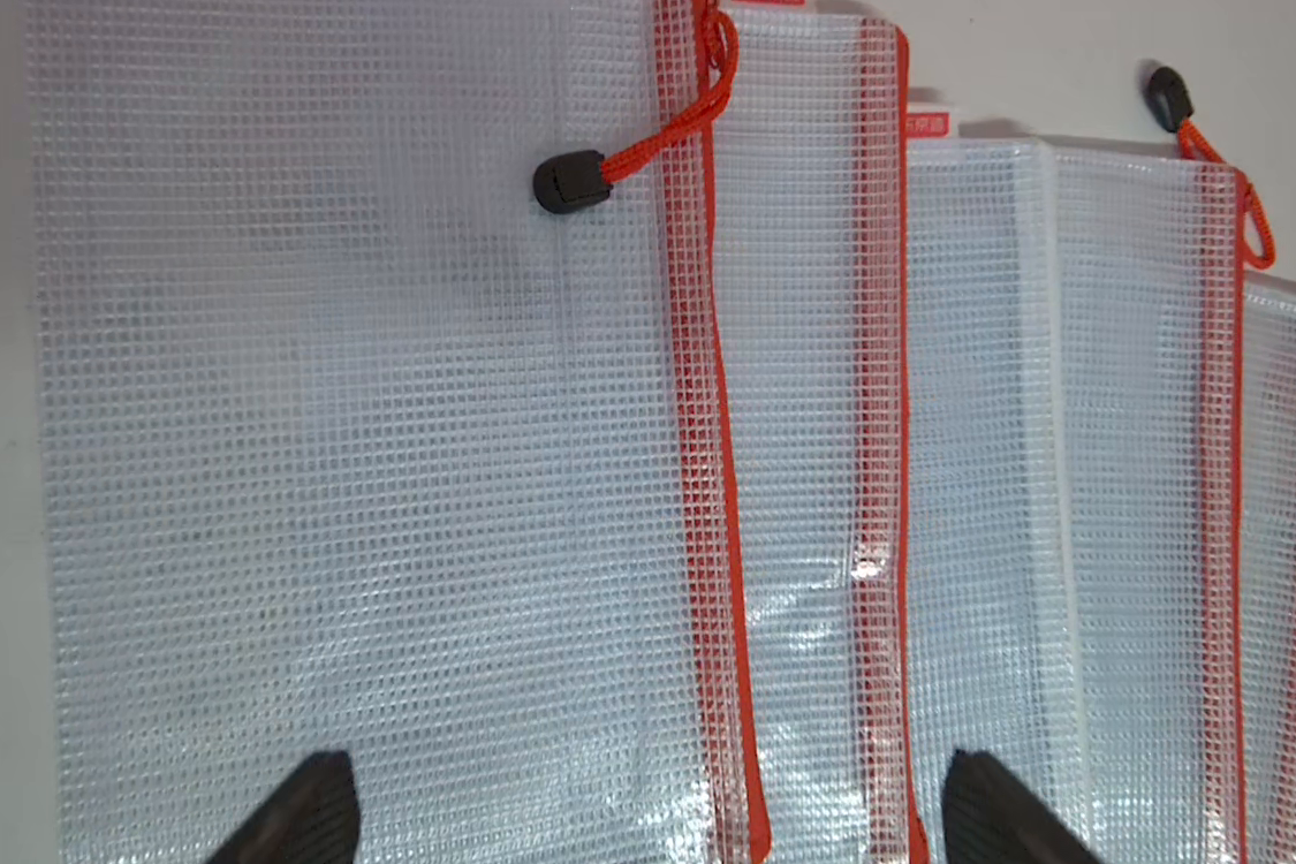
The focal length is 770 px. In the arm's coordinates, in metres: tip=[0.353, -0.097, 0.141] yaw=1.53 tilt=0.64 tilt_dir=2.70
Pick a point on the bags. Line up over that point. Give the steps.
Bags: at (369, 421)
Spot straight below the gripper: (515, 610)
Gap right in the image ≈ -0.040 m
Gap up in the image ≈ 0.048 m
Image right, in the arm's axes = (cos(yaw), sin(yaw)) = (cos(1.53), sin(1.53)) = (0.041, 0.999)
Image up, in the arm's axes = (-sin(yaw), cos(yaw)) = (-0.999, 0.041)
Move = gap right · image right + gap up · image up = -0.040 · (0.041, 0.999) + 0.048 · (-0.999, 0.041) = (-0.050, -0.038) m
Goal = tip + move = (0.353, -0.097) + (-0.050, -0.038) = (0.303, -0.135) m
Length of the move = √((-0.050)² + (-0.038)²) = 0.063 m
Lined up already (within 0.02 m)? 0.063 ≥ 0.02, so no
